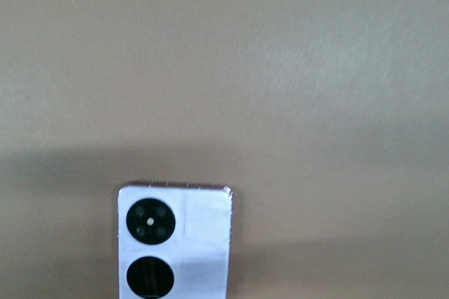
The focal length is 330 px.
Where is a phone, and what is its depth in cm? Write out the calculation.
Location: (173, 224)
Opposite edges: (118, 241), (230, 247)
Size in pixels = √((230 - 118)² + (247 - 241)²) = 112 px
Actual size ≈ 7.3 cm
Depth = focal length × actual size / size in pixels = 330 × 7.3 / 112 = 21.5 cm
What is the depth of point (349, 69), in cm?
20.5
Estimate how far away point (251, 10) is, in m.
0.200
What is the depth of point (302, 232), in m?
0.227
